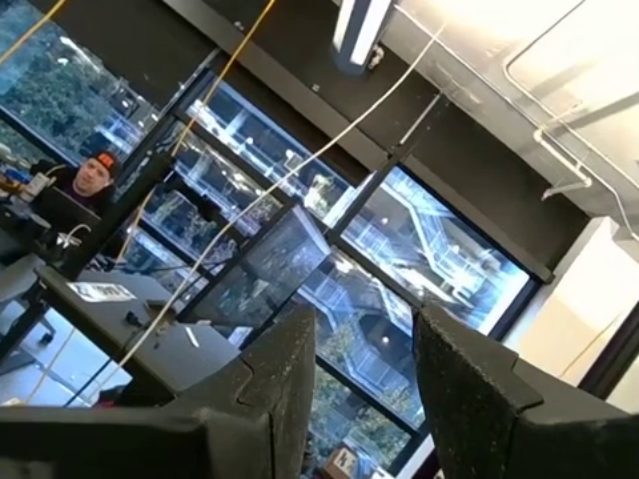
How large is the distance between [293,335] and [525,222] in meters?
3.816

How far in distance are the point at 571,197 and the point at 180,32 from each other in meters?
3.361

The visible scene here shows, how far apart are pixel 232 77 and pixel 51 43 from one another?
4.419ft

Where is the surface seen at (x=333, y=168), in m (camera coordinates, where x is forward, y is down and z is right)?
(3.503, -0.576, 0.116)

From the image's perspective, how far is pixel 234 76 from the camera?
3401 mm

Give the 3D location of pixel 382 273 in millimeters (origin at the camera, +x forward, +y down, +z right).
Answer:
(3523, 278, 519)

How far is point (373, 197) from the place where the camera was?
3531 millimetres

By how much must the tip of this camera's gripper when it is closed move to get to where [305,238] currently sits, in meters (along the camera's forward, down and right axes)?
(1.058, -0.022, -0.047)

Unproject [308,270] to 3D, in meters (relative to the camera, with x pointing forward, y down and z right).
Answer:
(1.441, 0.105, -0.037)

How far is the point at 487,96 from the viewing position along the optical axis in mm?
3162

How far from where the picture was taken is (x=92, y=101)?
10.593 feet

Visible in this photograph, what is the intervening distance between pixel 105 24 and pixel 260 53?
116.7cm

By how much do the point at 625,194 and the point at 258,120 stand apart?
2744 millimetres

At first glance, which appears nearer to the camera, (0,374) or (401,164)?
(0,374)

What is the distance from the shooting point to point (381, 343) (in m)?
3.522

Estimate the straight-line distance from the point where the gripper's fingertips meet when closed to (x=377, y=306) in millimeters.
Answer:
3489

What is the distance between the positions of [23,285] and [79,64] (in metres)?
1.937

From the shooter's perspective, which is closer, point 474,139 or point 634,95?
point 634,95

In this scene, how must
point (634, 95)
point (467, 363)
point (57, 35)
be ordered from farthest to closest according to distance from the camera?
point (57, 35) > point (634, 95) > point (467, 363)

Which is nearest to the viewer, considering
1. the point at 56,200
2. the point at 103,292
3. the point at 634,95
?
the point at 103,292

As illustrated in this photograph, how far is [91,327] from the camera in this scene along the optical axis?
964mm

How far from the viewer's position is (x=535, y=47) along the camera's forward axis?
2.506 meters

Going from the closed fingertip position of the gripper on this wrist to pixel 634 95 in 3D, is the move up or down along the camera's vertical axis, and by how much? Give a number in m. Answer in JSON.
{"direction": "up", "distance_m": 0.801}

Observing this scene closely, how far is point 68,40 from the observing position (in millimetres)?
3225

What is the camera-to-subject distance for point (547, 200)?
11.532 feet

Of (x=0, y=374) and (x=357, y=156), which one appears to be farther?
(x=357, y=156)

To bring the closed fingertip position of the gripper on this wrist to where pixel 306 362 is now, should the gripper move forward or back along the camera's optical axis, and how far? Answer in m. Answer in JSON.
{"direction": "back", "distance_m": 0.026}
